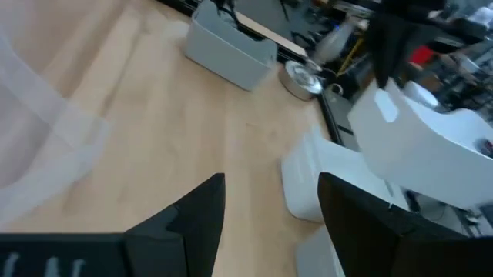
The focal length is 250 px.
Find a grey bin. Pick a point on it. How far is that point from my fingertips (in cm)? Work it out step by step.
Where the fingertips would meet: at (270, 182), depth ~ 10.9 cm
Grey bin: at (239, 57), depth ~ 50.4 cm
Ahead = object depth - fingertip depth = 50.4 - 10.9 = 39.5 cm
Right of the fingertips ~ -2.5 cm
Down from the fingertips ~ -18.5 cm
Straight-line distance = sqrt(ahead**2 + right**2 + down**2) = sqrt(39.5**2 + (-2.5)**2 + (-18.5)**2) = 43.7 cm
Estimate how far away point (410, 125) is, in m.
0.26
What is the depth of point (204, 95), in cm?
47.9
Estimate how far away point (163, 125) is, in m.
0.39
